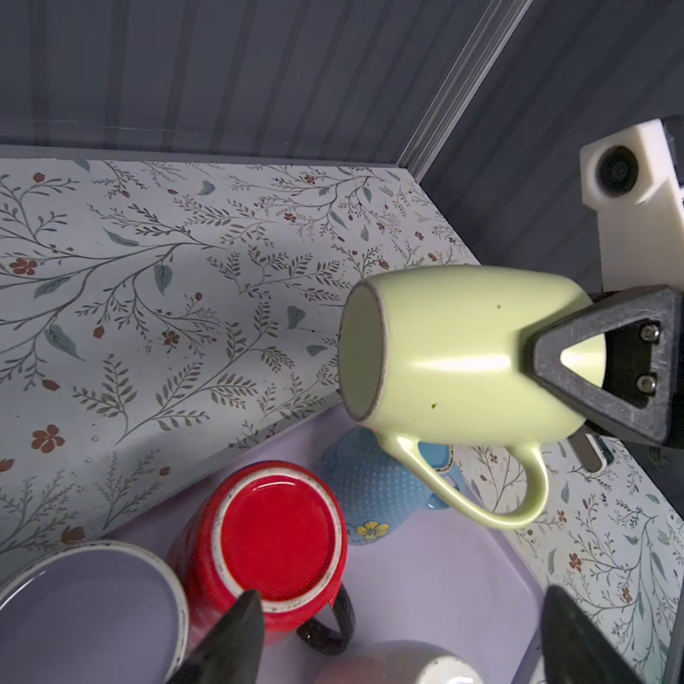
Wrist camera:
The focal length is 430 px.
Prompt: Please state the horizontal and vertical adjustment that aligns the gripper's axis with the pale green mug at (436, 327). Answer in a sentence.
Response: The alignment correction needed for the pale green mug at (436, 327) in the gripper's frame is 1.5 cm to the right and 2.8 cm up.

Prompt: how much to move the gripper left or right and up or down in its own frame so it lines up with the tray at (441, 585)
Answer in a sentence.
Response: Aligning the claw with the tray at (441, 585) in the end effector's frame takes 3.6 cm to the right and 22.4 cm down.

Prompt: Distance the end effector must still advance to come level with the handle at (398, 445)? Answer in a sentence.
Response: The forward distance from the fingertips along the approach axis to the handle at (398, 445) is 8.4 cm.

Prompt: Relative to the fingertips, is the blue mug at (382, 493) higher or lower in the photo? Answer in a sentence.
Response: The blue mug at (382, 493) is higher in the photo.

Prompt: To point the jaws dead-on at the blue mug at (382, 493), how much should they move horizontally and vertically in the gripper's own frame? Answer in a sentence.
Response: To line the gripper up with the blue mug at (382, 493) in its own frame, it should move 1.0 cm to the left and 11.1 cm down.

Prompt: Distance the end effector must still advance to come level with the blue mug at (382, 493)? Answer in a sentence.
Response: The forward distance from the fingertips along the approach axis to the blue mug at (382, 493) is 16.0 cm.

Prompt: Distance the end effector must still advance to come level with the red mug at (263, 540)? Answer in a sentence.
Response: The forward distance from the fingertips along the approach axis to the red mug at (263, 540) is 10.0 cm.

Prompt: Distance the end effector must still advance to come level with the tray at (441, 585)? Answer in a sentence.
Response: The forward distance from the fingertips along the approach axis to the tray at (441, 585) is 18.2 cm.

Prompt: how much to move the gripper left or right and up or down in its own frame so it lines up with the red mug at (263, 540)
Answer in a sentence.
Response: The in-plane displacement from the gripper axis to the red mug at (263, 540) amounts to 7.0 cm to the left and 8.6 cm down.

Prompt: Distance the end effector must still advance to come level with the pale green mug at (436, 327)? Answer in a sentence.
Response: The forward distance from the fingertips along the approach axis to the pale green mug at (436, 327) is 9.0 cm.

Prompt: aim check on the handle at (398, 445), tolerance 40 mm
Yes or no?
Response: yes

